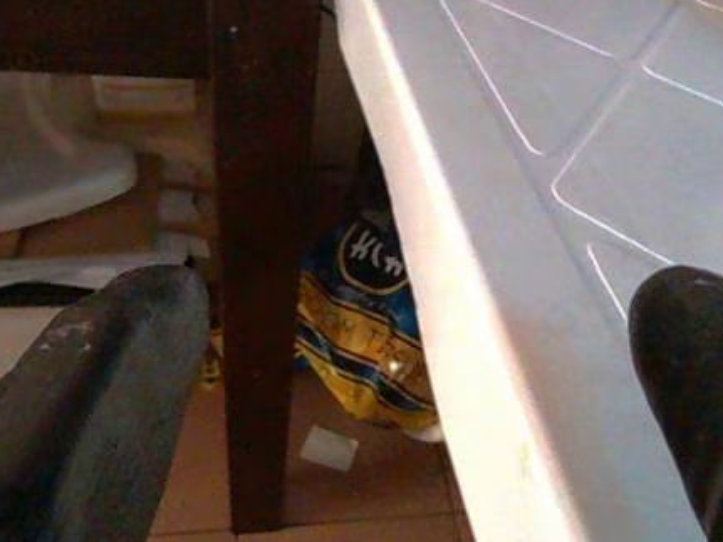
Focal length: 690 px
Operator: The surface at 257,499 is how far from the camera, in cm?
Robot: The depth is 79.1cm.
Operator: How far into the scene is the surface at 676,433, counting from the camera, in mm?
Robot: The camera is 86mm from the surface at 676,433.
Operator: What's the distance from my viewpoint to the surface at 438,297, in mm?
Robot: The surface at 438,297 sits about 182mm away.
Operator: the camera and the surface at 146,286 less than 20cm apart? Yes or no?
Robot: yes
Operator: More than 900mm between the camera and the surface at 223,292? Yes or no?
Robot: no
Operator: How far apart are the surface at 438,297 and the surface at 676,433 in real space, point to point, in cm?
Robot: roughly 9.8cm
